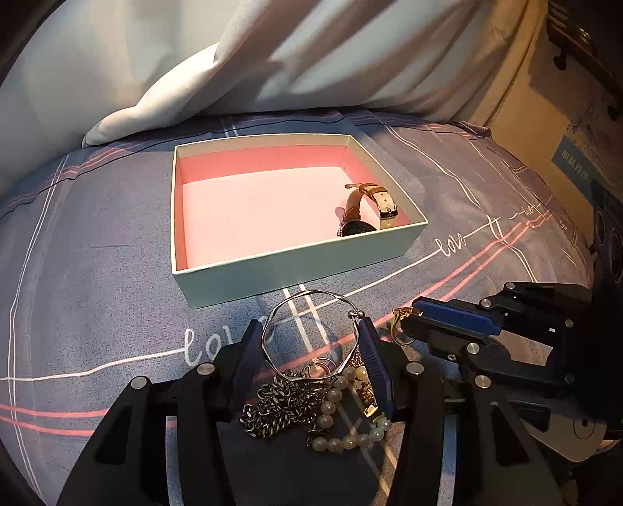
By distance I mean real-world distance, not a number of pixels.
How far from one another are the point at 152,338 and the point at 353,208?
0.653ft

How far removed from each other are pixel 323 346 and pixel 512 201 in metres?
0.511

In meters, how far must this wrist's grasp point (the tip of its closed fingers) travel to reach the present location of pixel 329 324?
0.044

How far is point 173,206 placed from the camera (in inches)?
5.64

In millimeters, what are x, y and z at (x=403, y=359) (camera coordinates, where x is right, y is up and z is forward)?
(37, -39, 86)

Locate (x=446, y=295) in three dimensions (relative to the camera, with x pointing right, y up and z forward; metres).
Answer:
(0.128, -0.031, 0.199)

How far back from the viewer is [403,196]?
211 mm

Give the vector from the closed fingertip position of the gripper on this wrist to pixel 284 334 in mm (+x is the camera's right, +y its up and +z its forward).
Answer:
(-18, -16, 31)

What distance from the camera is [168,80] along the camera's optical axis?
18.2 centimetres

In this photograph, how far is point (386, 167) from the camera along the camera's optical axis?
29.9 cm

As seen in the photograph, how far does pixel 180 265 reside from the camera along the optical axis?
0.446 feet

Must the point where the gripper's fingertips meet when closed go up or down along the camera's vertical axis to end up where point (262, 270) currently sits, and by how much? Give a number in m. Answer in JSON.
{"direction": "up", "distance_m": 0.029}

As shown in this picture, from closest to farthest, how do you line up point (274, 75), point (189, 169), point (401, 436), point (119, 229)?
point (401, 436) < point (119, 229) < point (189, 169) < point (274, 75)

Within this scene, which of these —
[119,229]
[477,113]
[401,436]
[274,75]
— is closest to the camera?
[401,436]

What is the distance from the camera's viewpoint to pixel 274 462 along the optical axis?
0.103 meters

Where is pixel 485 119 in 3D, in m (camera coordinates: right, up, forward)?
(0.690, 0.564, 0.629)

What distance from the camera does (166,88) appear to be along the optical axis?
0.598 ft

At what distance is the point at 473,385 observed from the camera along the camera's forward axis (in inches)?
2.46

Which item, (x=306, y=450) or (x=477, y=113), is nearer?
(x=306, y=450)

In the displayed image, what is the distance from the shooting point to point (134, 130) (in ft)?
0.750

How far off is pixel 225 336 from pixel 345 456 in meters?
0.113

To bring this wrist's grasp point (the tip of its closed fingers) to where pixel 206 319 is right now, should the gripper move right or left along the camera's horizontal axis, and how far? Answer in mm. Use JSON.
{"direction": "left", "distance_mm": 73}

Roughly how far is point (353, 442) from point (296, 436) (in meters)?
0.036

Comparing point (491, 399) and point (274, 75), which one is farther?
point (274, 75)

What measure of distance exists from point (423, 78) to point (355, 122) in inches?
8.58

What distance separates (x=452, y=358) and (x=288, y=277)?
12.0 cm

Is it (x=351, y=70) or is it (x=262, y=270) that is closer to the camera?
(x=262, y=270)
